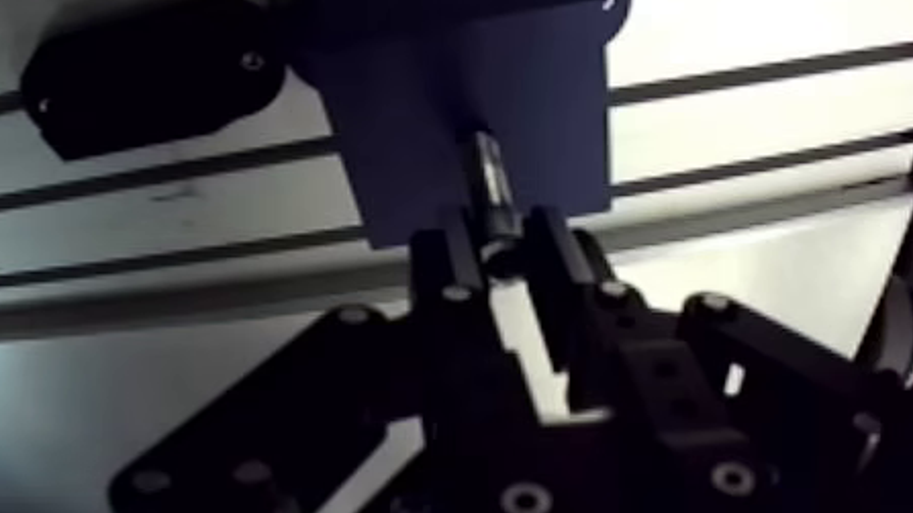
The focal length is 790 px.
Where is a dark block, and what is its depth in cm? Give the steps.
Pixel: (450, 35)
Edges: (322, 95), (607, 45)
Size in pixels = √((607 - 322)² + (95 - 45)²) = 289 px
Physical size ≈ 7.4 cm
Distance = focal length × physical size / size in pixels = 790 × 7.4 / 289 = 20.2 cm
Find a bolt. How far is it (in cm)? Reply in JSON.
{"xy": [487, 174], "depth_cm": 19.1}
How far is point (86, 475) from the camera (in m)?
0.483
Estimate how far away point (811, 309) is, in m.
0.360
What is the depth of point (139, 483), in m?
0.090
